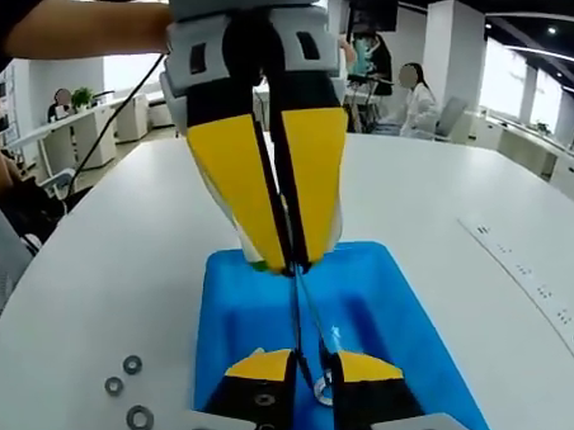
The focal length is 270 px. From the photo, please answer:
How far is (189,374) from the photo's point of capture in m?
0.143

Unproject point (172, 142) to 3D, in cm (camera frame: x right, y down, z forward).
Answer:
(-28.5, -17.9, 60.4)

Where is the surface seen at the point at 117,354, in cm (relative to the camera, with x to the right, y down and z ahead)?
(-12.7, 9.7, 14.7)

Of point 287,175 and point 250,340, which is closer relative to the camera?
point 287,175

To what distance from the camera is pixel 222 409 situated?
0.062m

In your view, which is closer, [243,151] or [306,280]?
[243,151]

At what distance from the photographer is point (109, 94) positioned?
133.44 inches

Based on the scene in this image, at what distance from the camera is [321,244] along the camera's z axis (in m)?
0.072

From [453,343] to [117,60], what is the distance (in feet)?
16.956

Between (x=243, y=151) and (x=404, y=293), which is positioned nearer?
(x=243, y=151)

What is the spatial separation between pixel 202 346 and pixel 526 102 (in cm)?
623.9

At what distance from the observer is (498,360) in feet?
0.440

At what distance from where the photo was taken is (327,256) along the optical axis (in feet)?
0.592

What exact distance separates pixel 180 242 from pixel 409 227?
0.259 meters

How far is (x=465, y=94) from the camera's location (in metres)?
3.141

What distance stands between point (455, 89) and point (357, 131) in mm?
2419

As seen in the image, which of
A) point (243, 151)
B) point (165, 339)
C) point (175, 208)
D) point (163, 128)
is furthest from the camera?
point (163, 128)

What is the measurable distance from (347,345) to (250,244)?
0.131 m

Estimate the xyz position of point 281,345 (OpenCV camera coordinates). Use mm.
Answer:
(-5, 87, 165)

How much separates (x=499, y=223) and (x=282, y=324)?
1.162 feet

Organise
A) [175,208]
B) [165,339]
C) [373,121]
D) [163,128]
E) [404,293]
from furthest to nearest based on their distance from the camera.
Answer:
[163,128]
[373,121]
[175,208]
[165,339]
[404,293]

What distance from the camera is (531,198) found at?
416 mm

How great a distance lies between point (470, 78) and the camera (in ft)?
9.839
